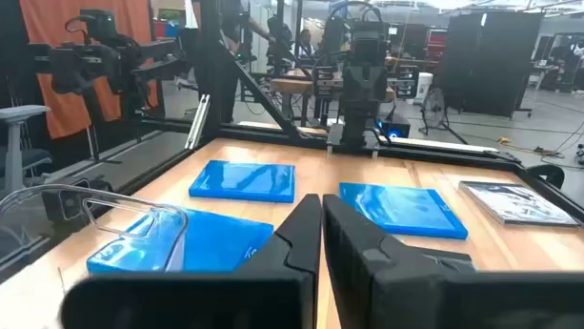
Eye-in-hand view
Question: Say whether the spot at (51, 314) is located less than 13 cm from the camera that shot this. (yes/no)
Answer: no

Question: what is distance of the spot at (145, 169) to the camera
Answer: about 59.2 cm

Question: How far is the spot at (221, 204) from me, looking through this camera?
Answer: about 49.1 cm

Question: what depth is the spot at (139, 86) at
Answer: about 81.8 cm

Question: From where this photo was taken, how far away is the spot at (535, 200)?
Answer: about 55.1 cm

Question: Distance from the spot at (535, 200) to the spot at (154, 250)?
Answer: about 63.2 cm

